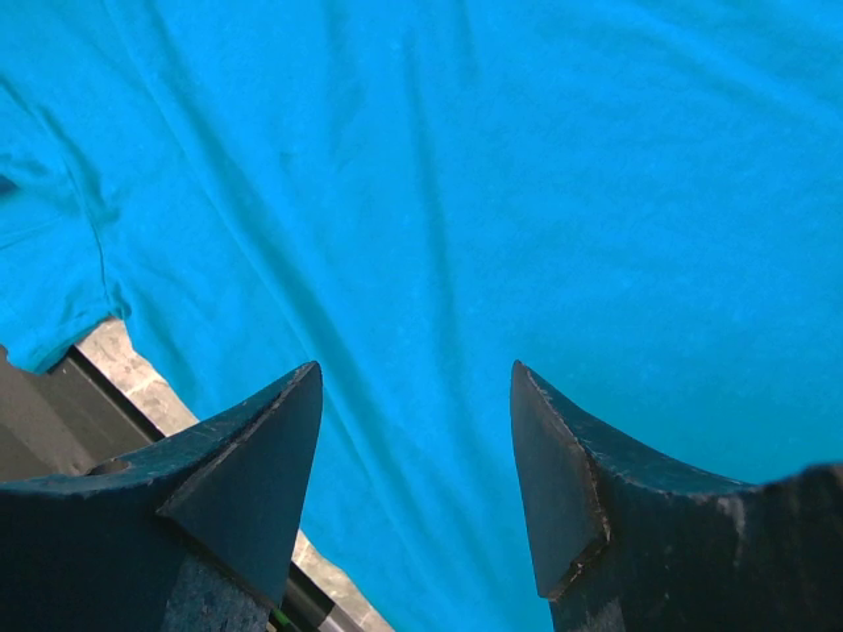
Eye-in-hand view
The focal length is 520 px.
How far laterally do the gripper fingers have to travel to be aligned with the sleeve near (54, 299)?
Maybe 21.9 centimeters left.
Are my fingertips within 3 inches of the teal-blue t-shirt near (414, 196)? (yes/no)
No.
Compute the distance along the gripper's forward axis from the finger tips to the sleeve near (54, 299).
Looks like 11.7 centimeters.
